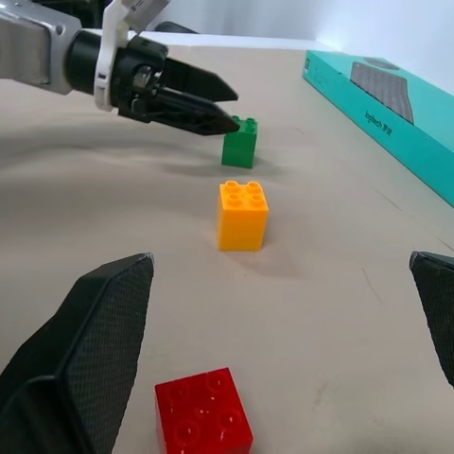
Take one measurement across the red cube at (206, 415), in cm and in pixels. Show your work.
True size ≈ 3.0 cm
Edge pixels: (160, 423), (244, 409)
Size in the image = √((244 - 160)² + (423 - 409)²) = 85 px
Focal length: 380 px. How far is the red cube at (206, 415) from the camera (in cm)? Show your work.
Distance = focal length × true size / size in the image = 380 × 3.0 / 85 = 13.4 cm
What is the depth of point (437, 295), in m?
0.087
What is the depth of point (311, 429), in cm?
16.8
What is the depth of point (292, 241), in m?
0.277
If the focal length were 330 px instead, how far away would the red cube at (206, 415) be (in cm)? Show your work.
Distance = focal length × true size / size in the image = 330 × 3.0 / 85 = 11.6 cm
